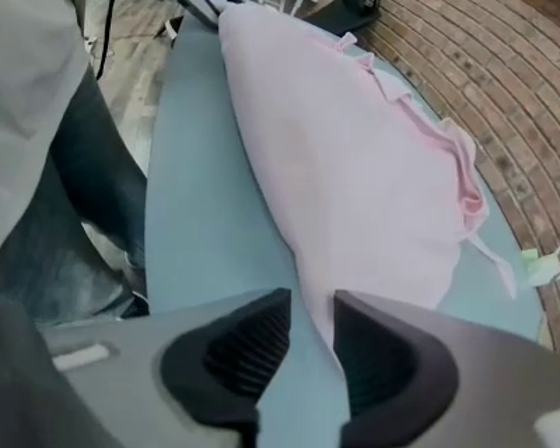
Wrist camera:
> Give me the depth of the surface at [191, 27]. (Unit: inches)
8.7 in
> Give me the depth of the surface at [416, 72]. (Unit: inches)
22.9 in
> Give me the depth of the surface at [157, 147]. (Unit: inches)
5.5 in
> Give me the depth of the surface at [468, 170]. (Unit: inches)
8.6 in
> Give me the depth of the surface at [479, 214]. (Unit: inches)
8.3 in
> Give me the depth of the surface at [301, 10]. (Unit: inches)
43.1 in
